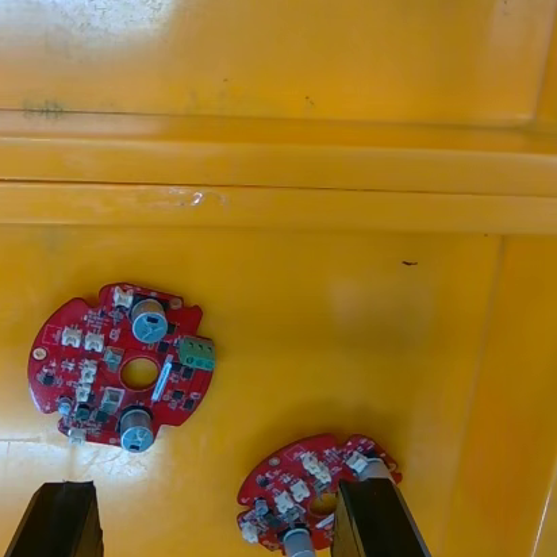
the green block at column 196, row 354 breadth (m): 0.018
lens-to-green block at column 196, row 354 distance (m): 0.263
